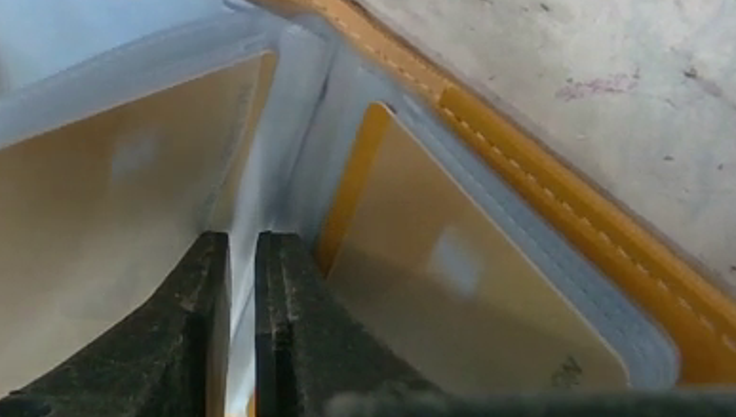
Query: Could you tell me how far apart the spot at [333, 183] and the spot at [318, 391] really are?
Result: distance from the spot at [333, 183] to the spot at [318, 391] is roughly 0.056 m
Query: Let me know whether the spot at [581, 198] is farther from the camera than 0.04 m.
Result: yes
Query: Estimate the real-world distance between the spot at [337, 120] and the spot at [581, 198].
Result: The vector from the spot at [337, 120] to the spot at [581, 198] has a length of 0.039 m.
Query: Measure the straight-line distance from the spot at [297, 320] to the spot at [115, 414].
Result: The spot at [297, 320] and the spot at [115, 414] sit about 0.033 m from each other.
Query: The spot at [244, 240] is how far from the camera?
Result: From the viewpoint of this photo, the spot at [244, 240] is 0.146 m away.
Query: Tell me how far into the scene the spot at [115, 414] sits, measured from the camera.
Result: The distance from the camera to the spot at [115, 414] is 0.070 m.
Query: Of the spot at [318, 391] and the spot at [337, 120], which one is farther from the camera?
Result: Between the spot at [337, 120] and the spot at [318, 391], the more distant from the lens is the spot at [337, 120].
